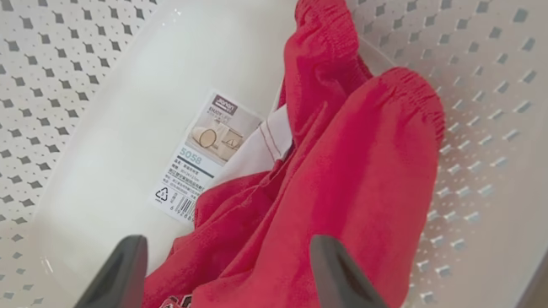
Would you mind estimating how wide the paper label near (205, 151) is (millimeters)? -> 33 millimeters
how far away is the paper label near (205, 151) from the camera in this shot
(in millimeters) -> 277 millimeters
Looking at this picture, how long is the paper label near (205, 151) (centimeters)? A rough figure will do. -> 9 centimeters
